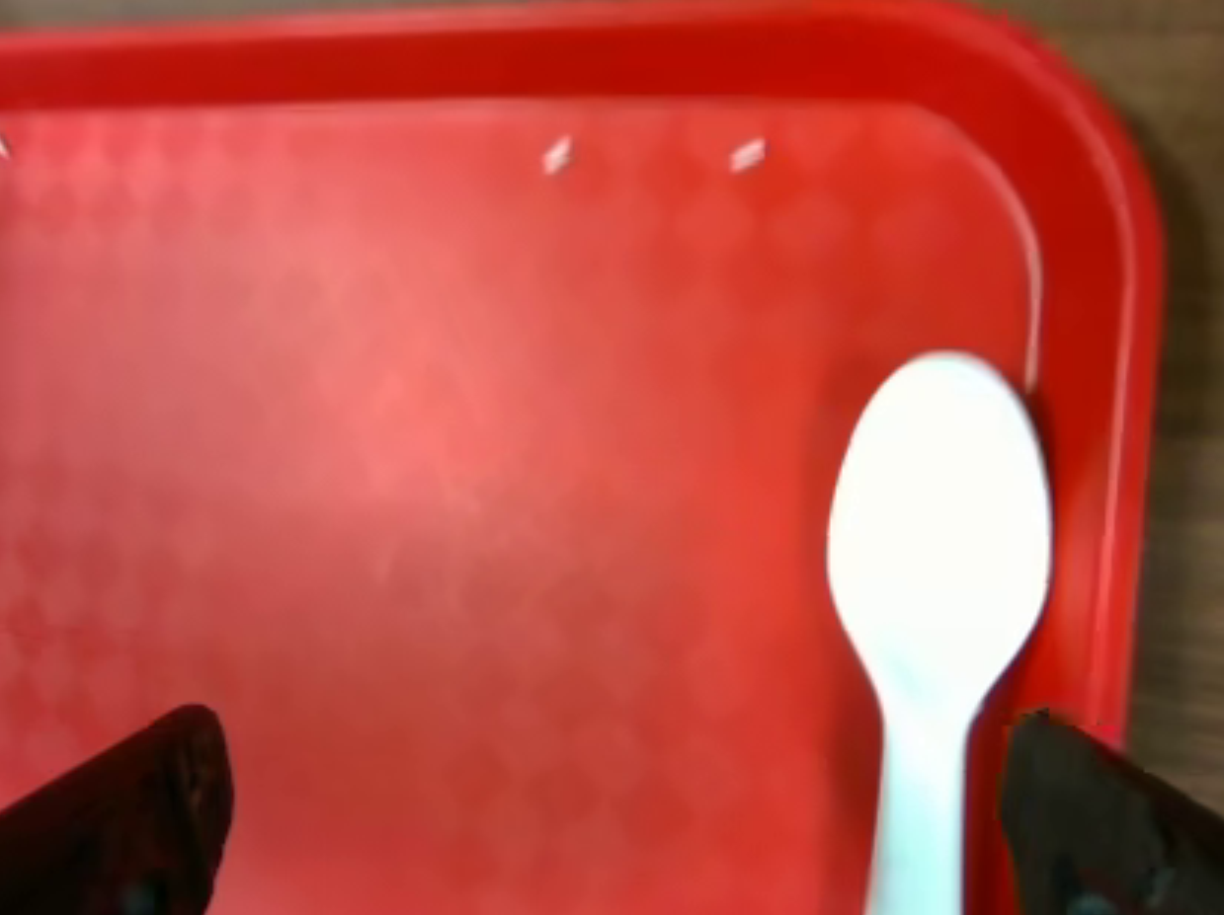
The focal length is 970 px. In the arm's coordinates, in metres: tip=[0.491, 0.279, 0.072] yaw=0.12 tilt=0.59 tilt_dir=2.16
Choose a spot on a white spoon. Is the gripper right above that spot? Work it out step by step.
White spoon: at (940, 493)
Spot straight below the gripper: (741, 643)
Gap right in the image ~ 0.033 m
Gap up in the image ~ 0.026 m
Image right, in the arm's axes = (cos(yaw), sin(yaw)) = (cos(0.12), sin(0.12)) = (0.993, 0.120)
Image up, in the arm's axes = (-sin(yaw), cos(yaw)) = (-0.120, 0.993)
Move = gap right * image right + gap up * image up = 0.033 * (0.993, 0.120) + 0.026 * (-0.120, 0.993) = (0.030, 0.030) m
Goal = tip + move = (0.491, 0.279) + (0.030, 0.030) = (0.521, 0.309) m
Distance to move = sqrt(0.030**2 + 0.030**2) = 0.042 m
Lined up (within 0.02 m)? 0.042 >= 0.02, so no
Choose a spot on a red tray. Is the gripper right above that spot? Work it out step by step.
Red tray: at (315, 430)
Spot straight below the gripper: (741, 643)
Gap right in the image ~ -0.089 m
Gap up in the image ~ 0.039 m
Image right, in the arm's axes = (cos(yaw), sin(yaw)) = (cos(0.12), sin(0.12)) = (0.993, 0.120)
Image up, in the arm's axes = (-sin(yaw), cos(yaw)) = (-0.120, 0.993)
Move = gap right * image right + gap up * image up = -0.089 * (0.993, 0.120) + 0.039 * (-0.120, 0.993) = (-0.093, 0.028) m
Goal = tip + move = (0.491, 0.279) + (-0.093, 0.028) = (0.398, 0.307) m
Distance to move = sqrt((-0.093)**2 + 0.028**2) = 0.097 m
Lined up (within 0.02 m)? 0.097 >= 0.02, so no
